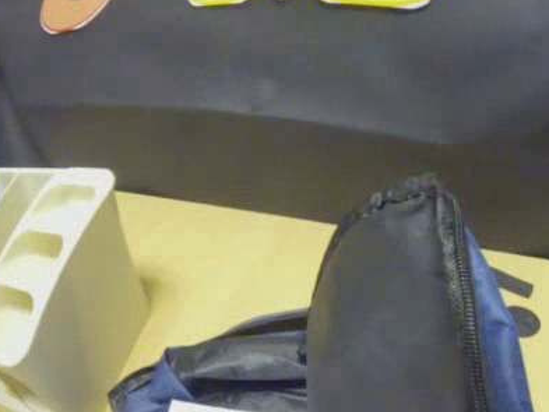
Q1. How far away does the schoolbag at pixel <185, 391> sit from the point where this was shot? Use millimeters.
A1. Its depth is about 397 millimeters.

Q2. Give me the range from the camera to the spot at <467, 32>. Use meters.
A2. It's about 0.472 meters away.

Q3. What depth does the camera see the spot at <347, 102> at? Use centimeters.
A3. Close to 58.2 centimeters.

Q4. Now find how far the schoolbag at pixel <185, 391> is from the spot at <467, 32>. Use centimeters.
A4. It comes to 51.0 centimeters.

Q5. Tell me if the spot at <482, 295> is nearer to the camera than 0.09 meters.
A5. No

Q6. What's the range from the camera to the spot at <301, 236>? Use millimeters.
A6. Roughly 706 millimeters from the viewpoint.

